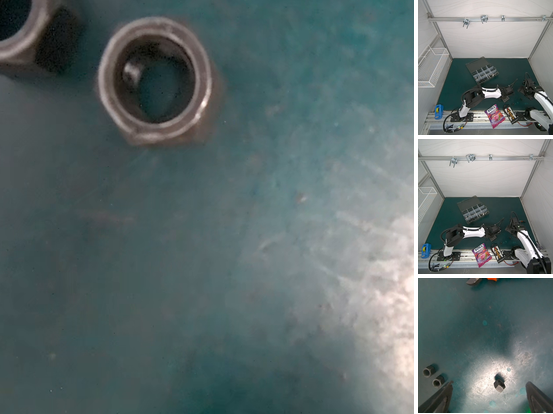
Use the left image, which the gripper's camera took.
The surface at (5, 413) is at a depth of 0.100 metres.
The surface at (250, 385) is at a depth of 0.089 metres.
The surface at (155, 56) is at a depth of 0.089 metres.
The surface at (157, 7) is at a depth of 0.090 metres.
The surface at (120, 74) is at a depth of 0.084 metres.
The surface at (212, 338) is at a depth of 0.091 metres.
